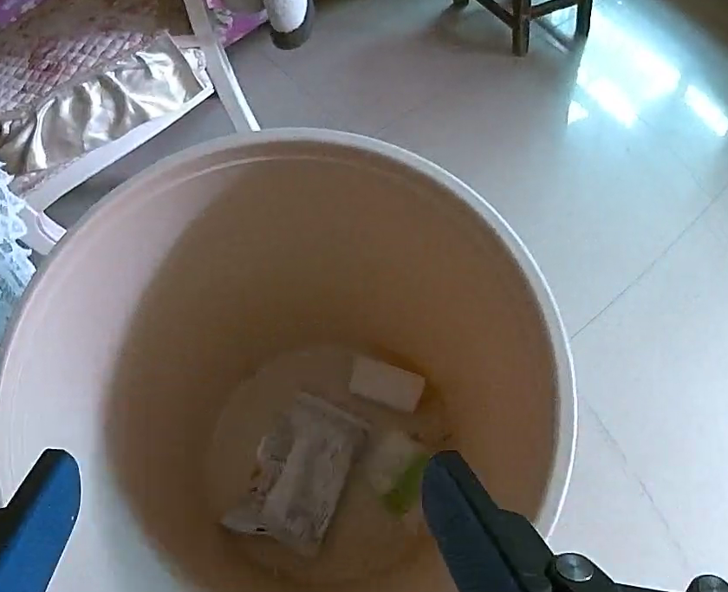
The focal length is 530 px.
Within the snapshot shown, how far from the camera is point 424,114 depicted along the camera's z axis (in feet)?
3.76

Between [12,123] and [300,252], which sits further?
[12,123]

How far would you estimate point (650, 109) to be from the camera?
3.712ft

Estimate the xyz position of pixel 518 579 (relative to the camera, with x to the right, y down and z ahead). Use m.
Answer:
(0.027, 0.044, 0.074)

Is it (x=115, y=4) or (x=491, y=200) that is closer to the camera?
(x=115, y=4)

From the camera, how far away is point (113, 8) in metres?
0.71

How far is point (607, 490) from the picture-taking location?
815mm

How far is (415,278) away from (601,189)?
0.92m

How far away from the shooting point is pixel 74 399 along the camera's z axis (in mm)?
264

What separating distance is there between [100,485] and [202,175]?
7.39 inches

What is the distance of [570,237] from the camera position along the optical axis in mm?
1011

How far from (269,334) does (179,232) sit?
15.1 cm

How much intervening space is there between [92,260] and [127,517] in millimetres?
159

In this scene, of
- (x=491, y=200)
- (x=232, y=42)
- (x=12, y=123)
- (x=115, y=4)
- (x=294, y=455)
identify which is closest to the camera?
(x=294, y=455)

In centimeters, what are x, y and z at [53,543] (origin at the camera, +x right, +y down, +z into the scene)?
(-5.8, 4.9, 8.3)

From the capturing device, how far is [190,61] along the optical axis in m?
0.69

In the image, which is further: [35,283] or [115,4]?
[115,4]

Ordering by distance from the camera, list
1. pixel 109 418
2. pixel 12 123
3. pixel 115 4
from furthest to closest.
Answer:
pixel 115 4, pixel 12 123, pixel 109 418

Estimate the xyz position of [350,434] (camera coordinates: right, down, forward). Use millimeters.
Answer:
(-9, 110, 416)

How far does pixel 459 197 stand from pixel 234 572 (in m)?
0.29

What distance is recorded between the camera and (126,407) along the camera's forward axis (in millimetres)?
317

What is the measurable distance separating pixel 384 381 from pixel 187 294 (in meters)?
0.17

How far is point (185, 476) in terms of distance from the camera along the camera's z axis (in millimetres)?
389
